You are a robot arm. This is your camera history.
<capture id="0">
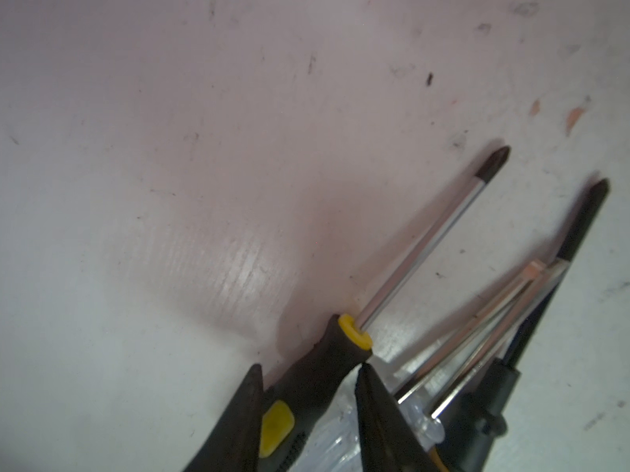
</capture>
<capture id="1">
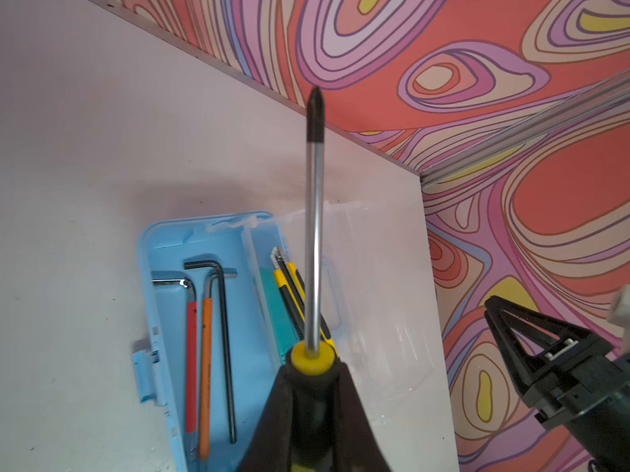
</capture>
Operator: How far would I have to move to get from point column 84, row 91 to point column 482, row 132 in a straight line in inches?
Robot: Looks like 29.8 in.
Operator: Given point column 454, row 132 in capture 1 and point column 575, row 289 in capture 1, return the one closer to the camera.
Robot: It's point column 575, row 289 in capture 1.
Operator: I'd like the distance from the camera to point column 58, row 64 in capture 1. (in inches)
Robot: 11.6 in, roughly.
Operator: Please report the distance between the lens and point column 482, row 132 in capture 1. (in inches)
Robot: It's roughly 25.2 in from the lens.
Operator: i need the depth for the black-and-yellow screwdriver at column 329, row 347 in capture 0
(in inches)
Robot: It's about 3.7 in away.
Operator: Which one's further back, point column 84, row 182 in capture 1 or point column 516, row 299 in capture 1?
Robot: Point column 516, row 299 in capture 1 is further.
